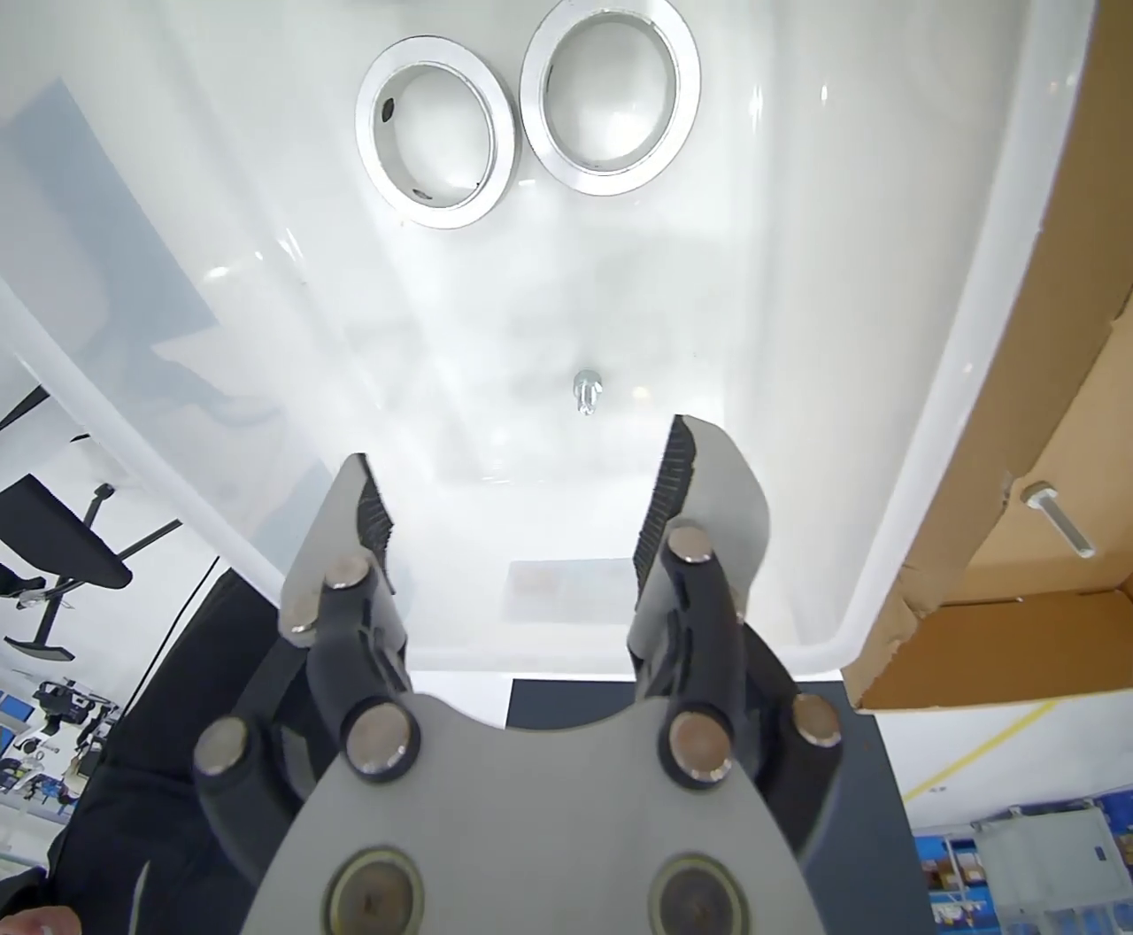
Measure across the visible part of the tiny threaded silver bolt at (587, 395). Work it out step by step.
Real size ~ 2.0 cm
Endpoints: (587, 369), (587, 414)
Size in the image = 414 - 369 = 45 px
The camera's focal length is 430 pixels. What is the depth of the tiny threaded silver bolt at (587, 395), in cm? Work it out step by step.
Depth = focal length * real size / size in the image = 430 * 2.0 / 45 = 19.1 cm
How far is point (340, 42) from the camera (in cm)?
12.1
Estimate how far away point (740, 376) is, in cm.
17.8
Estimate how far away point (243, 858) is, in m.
0.05
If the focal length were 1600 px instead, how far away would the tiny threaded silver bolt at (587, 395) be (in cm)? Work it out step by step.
Depth = focal length * real size / size in the image = 1600 * 2.0 / 45 = 71.1 cm
